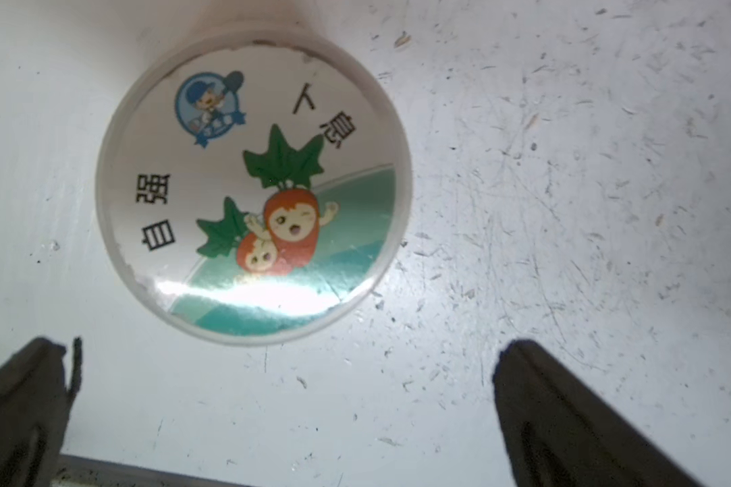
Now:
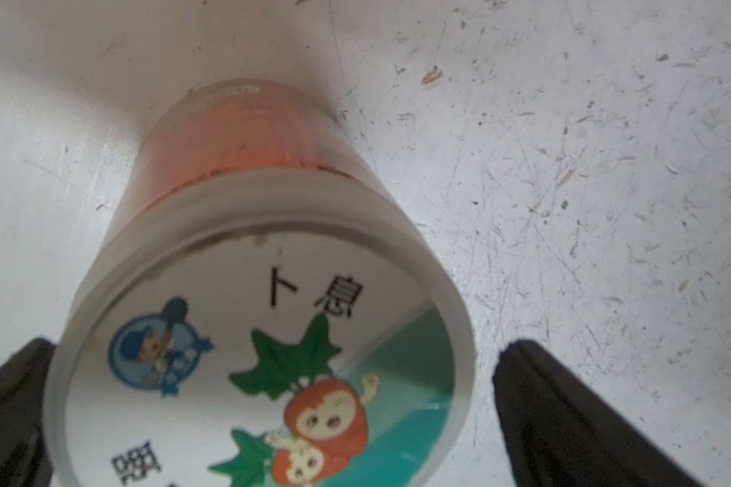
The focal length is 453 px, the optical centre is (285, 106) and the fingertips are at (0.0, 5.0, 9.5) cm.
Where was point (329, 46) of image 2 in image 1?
[314, 21]
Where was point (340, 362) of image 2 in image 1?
[318, 181]
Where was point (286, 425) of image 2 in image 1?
[263, 214]
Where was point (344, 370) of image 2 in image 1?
[318, 189]
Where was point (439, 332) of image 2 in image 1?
[390, 191]
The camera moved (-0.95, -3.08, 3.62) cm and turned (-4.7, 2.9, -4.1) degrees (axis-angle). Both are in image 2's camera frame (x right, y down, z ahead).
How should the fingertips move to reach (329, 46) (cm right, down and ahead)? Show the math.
Match in image 1: (314, 21)
Lens distortion: small
Corrected for the turn = (314, 21) rotated by (4.7, -2.9, 4.1) degrees = (299, -16)
Disparity in y = -16 - 46 = -62 px
Pixels from centre = -16 - 106 = -122 px
Depth = (focal length × move down - pixels from centre × move ahead) / disparity = (453 × (-3.08) - (-122) × 3.62) / (-62) = (-1395.24 - (-441.64)) / (-62) = -953.6 / (-62) = 15.4 cm
Right of the camera ≈ 1.5 cm
Down from the camera ≈ -1.9 cm
From the fingertips = (right, down, depth) - fingertips = (1.5, -1.9, 15.4) - (0.0, 5.0, 9.5) = (1.5, -6.9, 5.9) cm
Between the fingers? no
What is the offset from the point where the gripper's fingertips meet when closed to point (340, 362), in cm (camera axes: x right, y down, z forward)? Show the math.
Match in image 1: (318, 181)
Lens distortion: small
Corrected for the turn = (318, 181) rotated by (4.7, -2.9, 4.1) degrees = (291, 144)
Disparity in y = 144 - 362 = -218 px
Pixels from centre = 144 - 106 = 38 px
Depth = (focal length × move down - pixels from centre × move ahead) / disparity = (453 × (-3.08) - 38 × 3.62) / (-218) = (-1395.24 - 137.56) / (-218) = -1532.8 / (-218) = 7.0 cm
Right of the camera ≈ 0.9 cm
Down from the camera ≈ 3.7 cm
From the fingertips = (right, down, depth) - fingertips = (0.9, 3.7, 7.0) - (0.0, 5.0, 9.5) = (0.9, -1.3, -2.5) cm
Between the fingers? no
